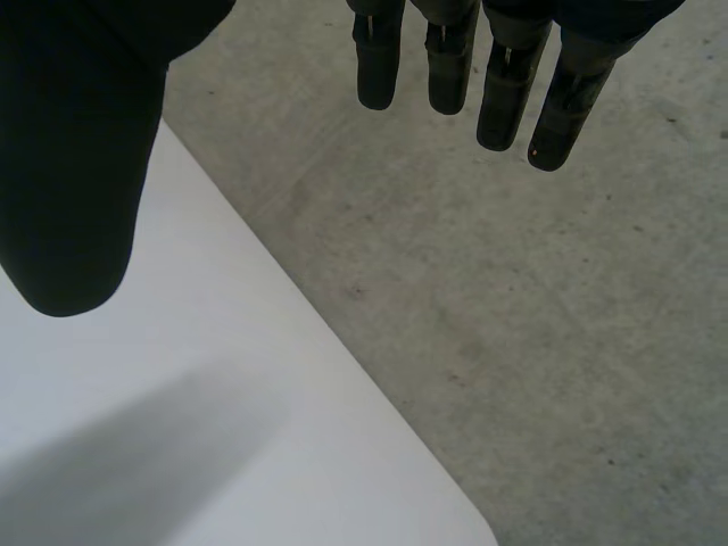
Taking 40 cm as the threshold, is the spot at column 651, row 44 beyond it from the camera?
Yes

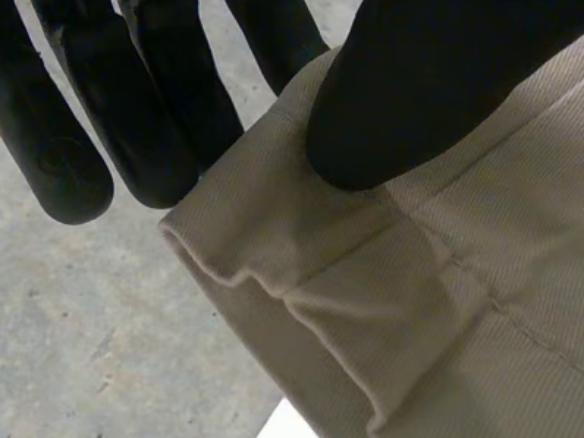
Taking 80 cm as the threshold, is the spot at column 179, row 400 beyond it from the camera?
No

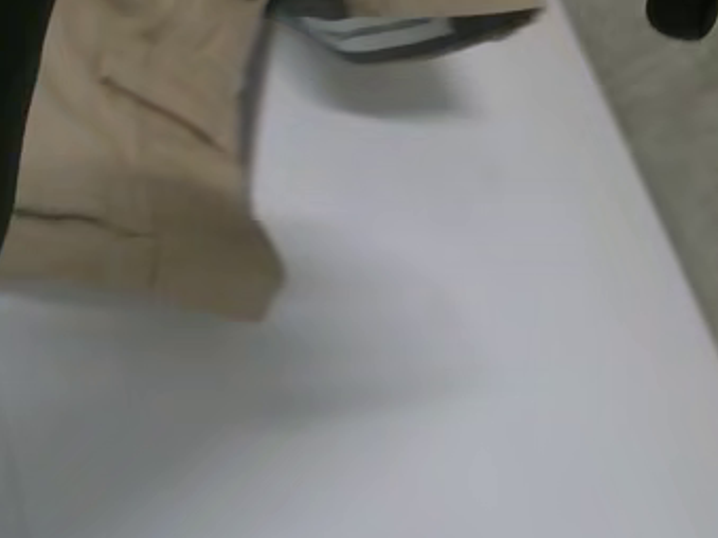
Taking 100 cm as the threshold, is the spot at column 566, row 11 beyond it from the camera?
No

